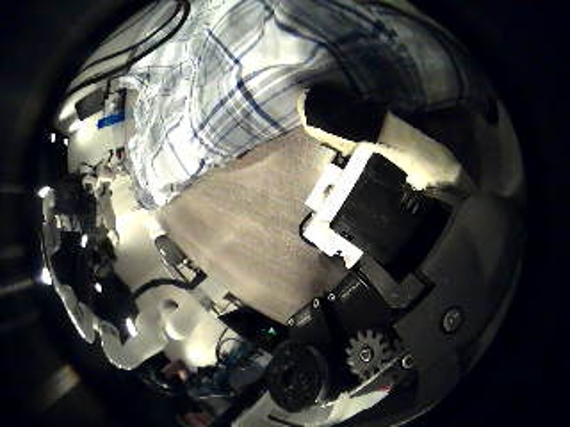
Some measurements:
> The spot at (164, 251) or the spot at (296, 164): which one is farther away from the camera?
The spot at (164, 251).
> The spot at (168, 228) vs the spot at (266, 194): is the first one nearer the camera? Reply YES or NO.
NO.
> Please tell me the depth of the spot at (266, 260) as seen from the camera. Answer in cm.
Around 13.8 centimetres.
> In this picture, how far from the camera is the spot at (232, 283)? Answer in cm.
Around 24.9 centimetres.
